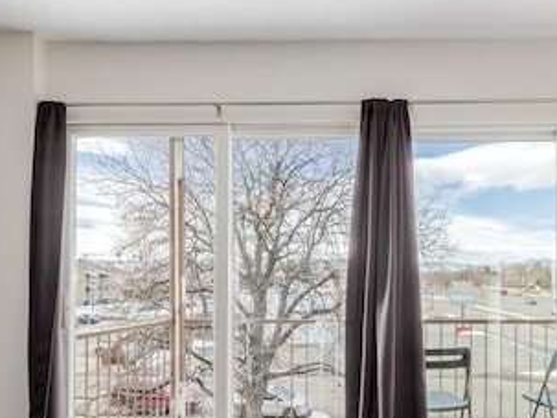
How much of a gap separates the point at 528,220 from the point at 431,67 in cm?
100

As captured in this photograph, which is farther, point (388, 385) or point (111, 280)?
point (111, 280)

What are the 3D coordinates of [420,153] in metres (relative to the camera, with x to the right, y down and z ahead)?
(0.80, -0.31, 3.11)

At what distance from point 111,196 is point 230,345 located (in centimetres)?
109

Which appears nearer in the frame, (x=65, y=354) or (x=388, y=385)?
(x=388, y=385)

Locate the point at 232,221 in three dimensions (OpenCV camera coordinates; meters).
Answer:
(-0.24, 0.08, 3.19)

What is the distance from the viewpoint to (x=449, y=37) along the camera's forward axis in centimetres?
301

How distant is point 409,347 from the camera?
9.00 ft

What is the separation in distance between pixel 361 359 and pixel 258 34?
1.79 metres

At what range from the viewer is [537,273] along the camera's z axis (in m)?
2.94

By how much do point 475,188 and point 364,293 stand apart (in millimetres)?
889

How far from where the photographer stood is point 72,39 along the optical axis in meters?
3.34

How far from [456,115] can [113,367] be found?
2380 mm

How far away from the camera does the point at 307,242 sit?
3.16 meters

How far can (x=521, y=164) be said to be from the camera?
3.02 m

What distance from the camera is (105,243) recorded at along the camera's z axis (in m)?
3.31

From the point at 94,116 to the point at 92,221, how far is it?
22.5 inches

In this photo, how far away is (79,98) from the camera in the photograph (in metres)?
3.32

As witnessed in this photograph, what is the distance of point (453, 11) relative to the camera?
108 inches

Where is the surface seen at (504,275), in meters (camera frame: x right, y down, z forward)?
(1.27, 0.37, 2.97)
